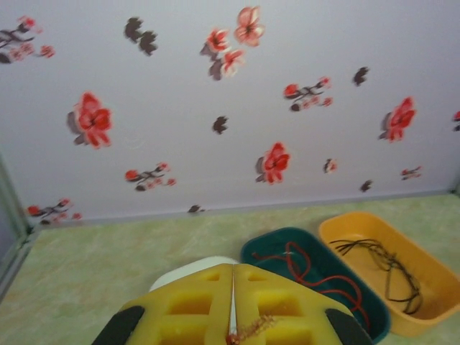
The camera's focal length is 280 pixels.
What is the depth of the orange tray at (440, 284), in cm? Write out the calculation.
Actual size ≈ 25.0 cm
Edges: (353, 212), (438, 322)
Size in pixels = sqrt((438 - 353)^2 + (322 - 212)^2) = 139 px
Distance from the camera = focal length * actual size / size in pixels = 280 * 25.0 / 139 = 50.4 cm
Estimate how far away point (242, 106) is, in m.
0.616
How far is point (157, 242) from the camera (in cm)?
61.7
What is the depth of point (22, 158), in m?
0.587
